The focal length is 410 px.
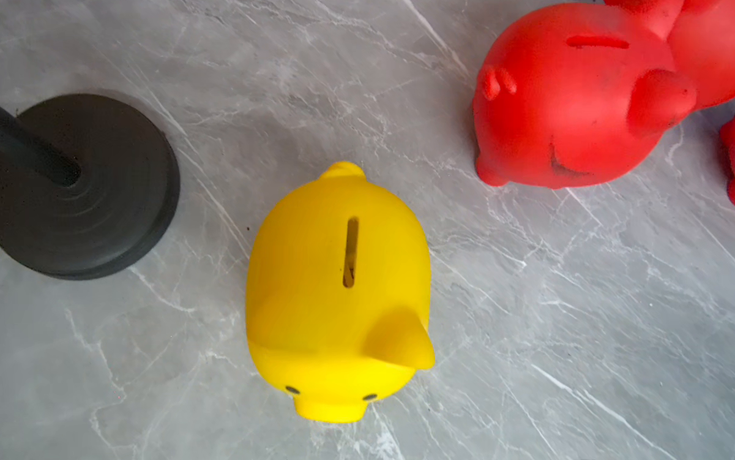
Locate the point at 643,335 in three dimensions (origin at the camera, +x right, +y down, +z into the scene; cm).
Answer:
(20.0, 7.2, 29.1)

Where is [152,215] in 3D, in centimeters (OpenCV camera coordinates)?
(-13.5, -0.8, 26.1)

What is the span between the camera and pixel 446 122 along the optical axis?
0.315 m

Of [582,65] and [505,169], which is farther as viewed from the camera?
[505,169]

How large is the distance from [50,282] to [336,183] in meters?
0.199

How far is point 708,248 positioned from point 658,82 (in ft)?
0.576

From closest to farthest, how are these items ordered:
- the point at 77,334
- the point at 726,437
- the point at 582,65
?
the point at 582,65
the point at 77,334
the point at 726,437

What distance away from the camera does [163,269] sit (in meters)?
0.269

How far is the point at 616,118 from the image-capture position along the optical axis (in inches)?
8.73

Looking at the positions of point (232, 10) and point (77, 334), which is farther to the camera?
point (232, 10)

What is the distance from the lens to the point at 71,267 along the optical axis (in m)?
0.250

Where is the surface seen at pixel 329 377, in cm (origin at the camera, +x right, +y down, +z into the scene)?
(-1.7, 6.1, 17.8)

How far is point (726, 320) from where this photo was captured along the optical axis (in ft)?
0.987

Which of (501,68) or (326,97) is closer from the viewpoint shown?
(501,68)

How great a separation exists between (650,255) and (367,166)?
22.3 cm

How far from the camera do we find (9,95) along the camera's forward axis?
0.939 feet

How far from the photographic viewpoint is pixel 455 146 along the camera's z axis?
0.311 metres

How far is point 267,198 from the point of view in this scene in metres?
0.287

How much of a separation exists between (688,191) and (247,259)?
1.119 feet

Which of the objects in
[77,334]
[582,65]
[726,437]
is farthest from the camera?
[726,437]

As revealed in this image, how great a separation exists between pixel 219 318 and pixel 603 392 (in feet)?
0.873

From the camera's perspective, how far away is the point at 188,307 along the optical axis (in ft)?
0.868

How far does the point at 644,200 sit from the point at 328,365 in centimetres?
28.3
